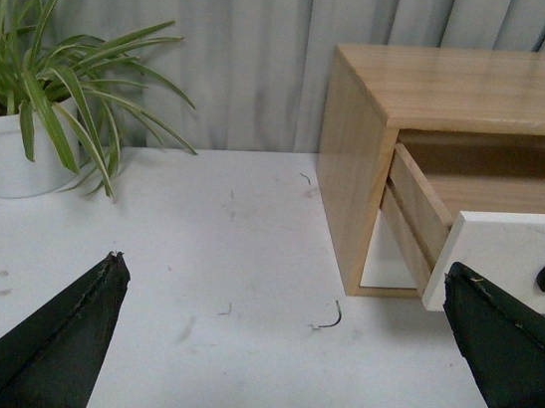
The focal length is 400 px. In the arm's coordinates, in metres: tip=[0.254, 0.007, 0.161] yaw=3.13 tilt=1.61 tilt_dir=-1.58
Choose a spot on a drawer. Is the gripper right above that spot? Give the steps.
Drawer: pixel (502, 249)
Where the gripper would land: below the image
Gap right in the image ≈ 0.147 m
Gap up in the image ≈ 0.104 m
Image right, in the arm's axes = (cos(yaw), sin(yaw)) = (cos(3.13), sin(3.13)) = (-1.000, 0.012)
Image up, in the arm's axes = (-sin(yaw), cos(yaw)) = (-0.012, -1.000)
Move = gap right × image right + gap up × image up = 0.147 × (-1.000, 0.012) + 0.104 × (-0.012, -1.000) = (-0.148, -0.102) m
Target = tip + move = (0.254, 0.007) + (-0.148, -0.102) = (0.106, -0.095) m
Distance to move = √((-0.148)² + (-0.102)²) = 0.180 m
Lined up (within 0.02 m)? 0.180 ≥ 0.02, so no
